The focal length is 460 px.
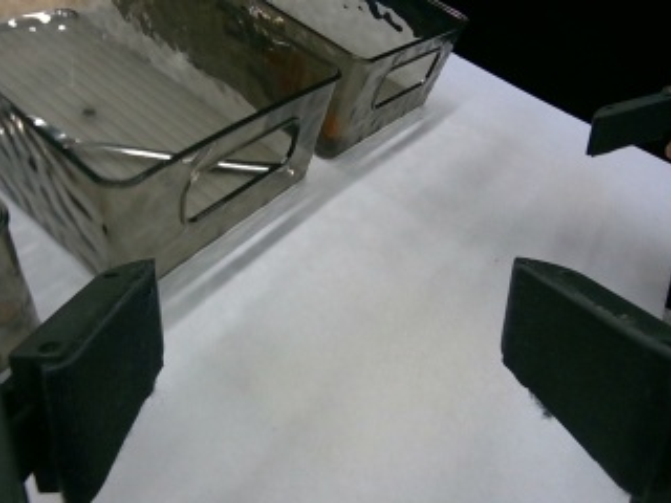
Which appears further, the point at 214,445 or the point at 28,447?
the point at 214,445

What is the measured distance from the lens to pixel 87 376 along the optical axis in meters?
0.06

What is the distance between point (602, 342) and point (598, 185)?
391 mm

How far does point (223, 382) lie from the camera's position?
19.8cm

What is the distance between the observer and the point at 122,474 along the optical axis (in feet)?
0.54

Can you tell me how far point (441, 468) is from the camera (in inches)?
8.03

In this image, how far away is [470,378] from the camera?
0.789 ft

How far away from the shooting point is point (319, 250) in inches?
10.53

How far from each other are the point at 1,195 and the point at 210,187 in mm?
111

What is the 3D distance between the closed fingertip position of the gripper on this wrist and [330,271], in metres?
0.15

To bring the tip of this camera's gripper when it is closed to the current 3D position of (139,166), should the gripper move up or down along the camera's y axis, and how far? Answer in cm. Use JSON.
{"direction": "up", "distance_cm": 5.8}

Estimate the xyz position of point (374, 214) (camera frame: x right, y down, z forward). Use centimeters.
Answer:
(2.5, -2.4, 30.2)

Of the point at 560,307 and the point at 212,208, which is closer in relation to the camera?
the point at 560,307

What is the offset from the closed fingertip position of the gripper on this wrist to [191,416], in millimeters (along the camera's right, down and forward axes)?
(-61, 62, 72)

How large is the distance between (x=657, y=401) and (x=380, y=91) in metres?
0.31

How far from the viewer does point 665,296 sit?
337 mm

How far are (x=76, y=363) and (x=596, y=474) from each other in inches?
9.71

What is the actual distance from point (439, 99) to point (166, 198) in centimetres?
32.3

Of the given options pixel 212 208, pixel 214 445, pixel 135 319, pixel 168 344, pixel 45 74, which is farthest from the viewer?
pixel 45 74

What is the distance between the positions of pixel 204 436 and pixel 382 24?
37.2 centimetres

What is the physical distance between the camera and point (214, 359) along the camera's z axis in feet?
0.67

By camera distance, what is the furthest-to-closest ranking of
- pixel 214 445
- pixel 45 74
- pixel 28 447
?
1. pixel 45 74
2. pixel 214 445
3. pixel 28 447

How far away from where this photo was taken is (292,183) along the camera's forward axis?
0.29m

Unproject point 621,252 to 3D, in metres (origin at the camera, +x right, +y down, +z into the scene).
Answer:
(0.211, 0.001, 0.355)

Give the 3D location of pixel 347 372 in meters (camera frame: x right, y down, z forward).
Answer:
(0.005, 0.058, 0.221)

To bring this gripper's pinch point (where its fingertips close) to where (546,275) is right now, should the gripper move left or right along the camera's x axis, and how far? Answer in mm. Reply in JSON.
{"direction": "right", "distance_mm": 38}
